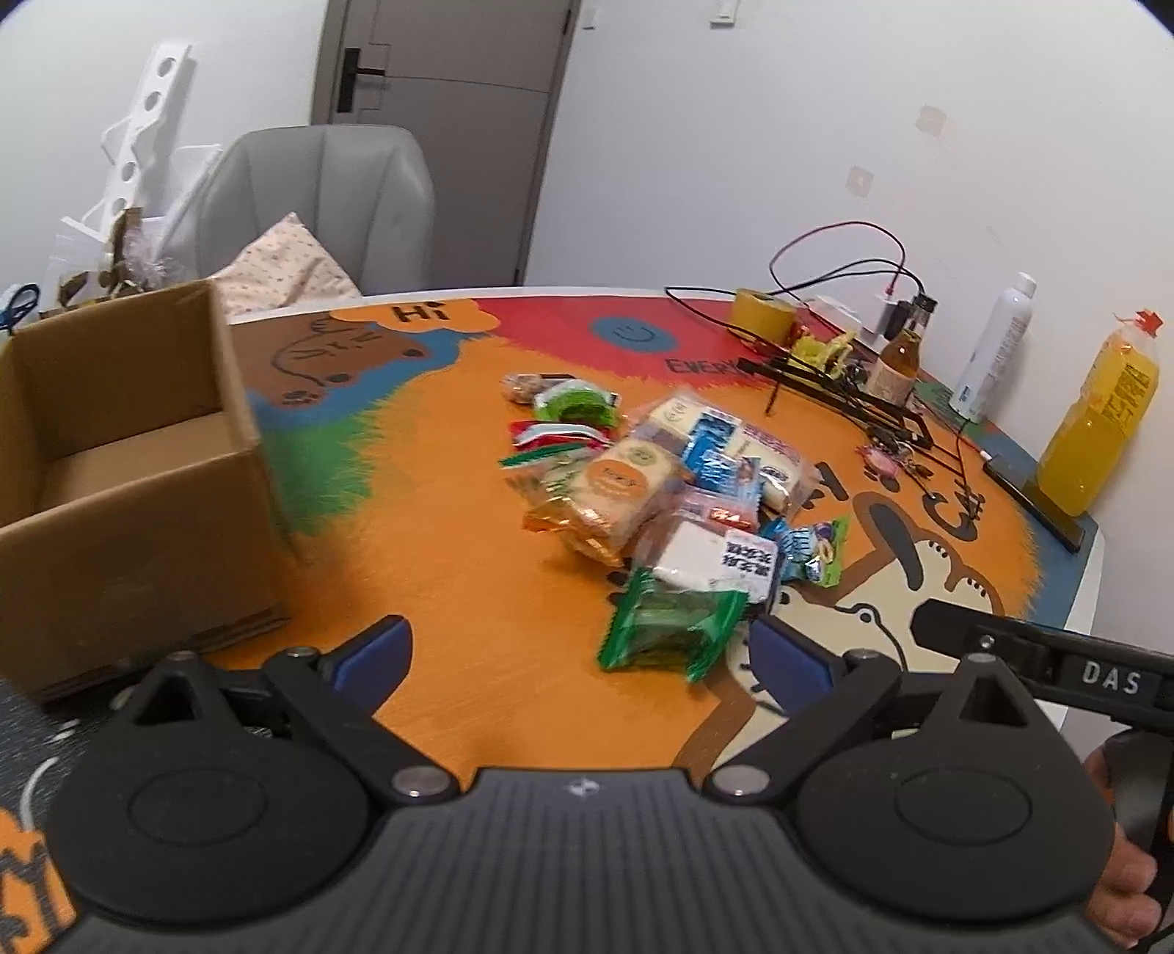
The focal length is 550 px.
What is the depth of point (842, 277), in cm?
90.1
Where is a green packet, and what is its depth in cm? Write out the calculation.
Location: (662, 627)
Edge pixels: (613, 616), (726, 643)
Span in pixels = √((726 - 613)² + (643 - 616)²) = 116 px
Real span ≈ 5.4 cm
Distance from the camera = focal length × real span / span in pixels = 550 × 5.4 / 116 = 25.6 cm
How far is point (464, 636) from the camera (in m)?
0.245
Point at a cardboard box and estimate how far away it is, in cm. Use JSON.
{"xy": [140, 541], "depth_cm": 14.5}
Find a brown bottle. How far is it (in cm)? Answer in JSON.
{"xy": [894, 372], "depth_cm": 54.4}
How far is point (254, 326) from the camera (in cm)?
44.2
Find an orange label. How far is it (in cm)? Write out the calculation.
Location: (613, 478)
Edge pixels: (585, 471), (648, 487)
Span in pixels = √((648 - 585)² + (487 - 471)²) = 65 px
Real span ≈ 3.4 cm
Distance from the camera = focal length × real span / span in pixels = 550 × 3.4 / 65 = 28.8 cm
